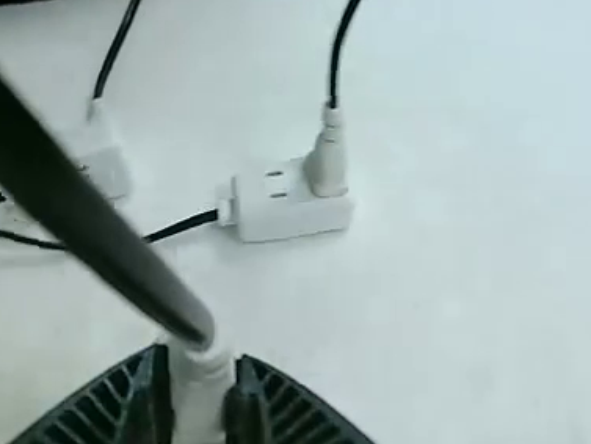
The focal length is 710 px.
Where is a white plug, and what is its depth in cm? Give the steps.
Location: (297, 196)
Edges: (233, 182), (345, 166)
Size in pixels = √((345 - 233)² + (182 - 166)²) = 113 px
True size ≈ 4.8 cm
Distance = focal length · true size / size in pixels = 710 · 4.8 / 113 = 30.2 cm
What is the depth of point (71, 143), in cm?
31.4
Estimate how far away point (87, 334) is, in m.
0.295
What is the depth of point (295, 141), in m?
0.333
